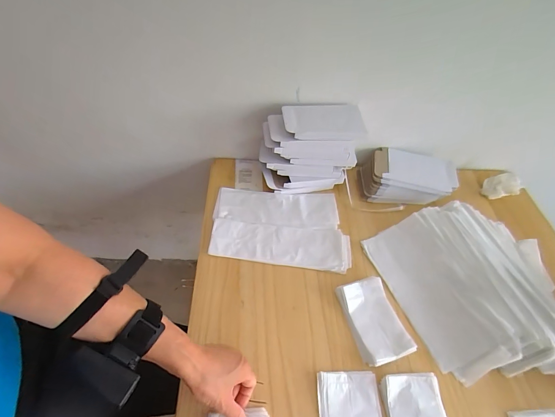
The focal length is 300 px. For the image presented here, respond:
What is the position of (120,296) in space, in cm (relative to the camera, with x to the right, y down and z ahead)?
(-16.8, 9.4, 31.7)

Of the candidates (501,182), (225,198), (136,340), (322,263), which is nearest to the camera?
(136,340)

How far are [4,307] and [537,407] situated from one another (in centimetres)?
68.7

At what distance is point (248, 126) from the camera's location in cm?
64.5

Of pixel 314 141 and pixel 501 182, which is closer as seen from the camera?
pixel 314 141

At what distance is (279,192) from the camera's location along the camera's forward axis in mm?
628

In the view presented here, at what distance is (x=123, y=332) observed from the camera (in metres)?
0.309

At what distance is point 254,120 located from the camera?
63.1 cm

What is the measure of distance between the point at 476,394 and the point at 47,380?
1.878ft

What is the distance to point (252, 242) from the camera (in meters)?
0.558

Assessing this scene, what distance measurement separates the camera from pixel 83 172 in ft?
2.335

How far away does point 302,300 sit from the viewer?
0.503m

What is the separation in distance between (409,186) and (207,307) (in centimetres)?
46.9

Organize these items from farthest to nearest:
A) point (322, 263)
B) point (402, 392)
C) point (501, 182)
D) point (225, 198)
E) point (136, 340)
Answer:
1. point (501, 182)
2. point (225, 198)
3. point (322, 263)
4. point (402, 392)
5. point (136, 340)

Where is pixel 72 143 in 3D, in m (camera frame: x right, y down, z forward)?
(-0.447, -0.141, 0.644)

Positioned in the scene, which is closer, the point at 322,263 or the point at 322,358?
the point at 322,358

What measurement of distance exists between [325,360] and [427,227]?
30.9cm

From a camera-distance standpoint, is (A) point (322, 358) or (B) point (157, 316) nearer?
(B) point (157, 316)

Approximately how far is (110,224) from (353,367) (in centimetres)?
75.9

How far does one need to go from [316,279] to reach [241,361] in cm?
20.0

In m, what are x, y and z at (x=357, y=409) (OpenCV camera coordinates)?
(0.112, 0.281, 0.413)

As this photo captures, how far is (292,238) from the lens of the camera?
0.574m

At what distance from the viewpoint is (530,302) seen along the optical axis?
460mm
